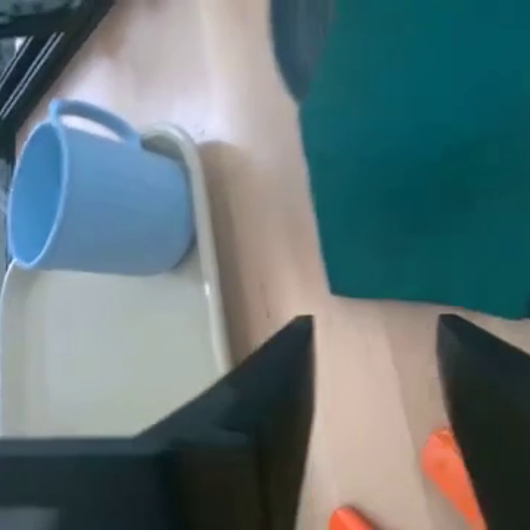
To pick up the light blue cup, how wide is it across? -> Something like 4.3 inches.
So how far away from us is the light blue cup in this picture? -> The light blue cup sits about 10.3 inches away.
